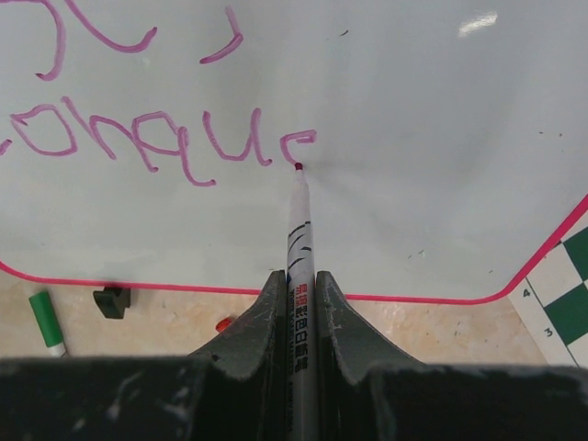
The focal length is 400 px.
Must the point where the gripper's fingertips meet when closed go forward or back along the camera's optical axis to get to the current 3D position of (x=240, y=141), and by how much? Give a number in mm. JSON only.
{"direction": "forward", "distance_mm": 25}

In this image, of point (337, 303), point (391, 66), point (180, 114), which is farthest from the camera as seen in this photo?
point (180, 114)

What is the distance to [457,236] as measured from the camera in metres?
0.215

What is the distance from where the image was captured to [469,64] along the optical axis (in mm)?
136

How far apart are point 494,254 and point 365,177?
4.03 inches

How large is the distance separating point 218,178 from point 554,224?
0.175 m

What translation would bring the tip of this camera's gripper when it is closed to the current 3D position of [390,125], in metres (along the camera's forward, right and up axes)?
(0.011, 0.035, 0.060)

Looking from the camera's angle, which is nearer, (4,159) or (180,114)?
(180,114)

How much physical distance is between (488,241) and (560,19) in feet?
0.405

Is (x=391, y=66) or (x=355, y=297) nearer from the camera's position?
(x=391, y=66)

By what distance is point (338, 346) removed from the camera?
76 millimetres

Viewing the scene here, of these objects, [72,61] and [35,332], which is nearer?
[72,61]

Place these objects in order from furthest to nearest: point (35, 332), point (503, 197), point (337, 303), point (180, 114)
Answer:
point (35, 332) → point (503, 197) → point (180, 114) → point (337, 303)

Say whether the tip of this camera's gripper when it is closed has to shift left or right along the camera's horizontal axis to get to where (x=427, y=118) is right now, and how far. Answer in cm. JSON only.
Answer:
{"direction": "right", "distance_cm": 4.9}

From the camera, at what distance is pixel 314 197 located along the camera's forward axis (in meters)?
0.200

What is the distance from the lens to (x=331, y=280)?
0.405 ft

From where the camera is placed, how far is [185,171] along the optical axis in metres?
0.192

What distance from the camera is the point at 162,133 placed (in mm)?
174

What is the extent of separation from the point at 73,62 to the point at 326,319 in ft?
0.437

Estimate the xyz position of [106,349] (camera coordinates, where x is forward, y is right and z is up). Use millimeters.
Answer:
(316, -146, -101)

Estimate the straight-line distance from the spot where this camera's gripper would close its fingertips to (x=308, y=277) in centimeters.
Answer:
2.2

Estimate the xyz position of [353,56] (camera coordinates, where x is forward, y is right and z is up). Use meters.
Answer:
(0.138, 0.021, 0.057)

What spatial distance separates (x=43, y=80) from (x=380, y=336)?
158mm

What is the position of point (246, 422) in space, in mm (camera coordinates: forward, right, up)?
(47, -6, -24)

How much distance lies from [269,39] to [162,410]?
129 millimetres

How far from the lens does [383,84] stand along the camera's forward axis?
5.73 inches

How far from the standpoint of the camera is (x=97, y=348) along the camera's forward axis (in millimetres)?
316
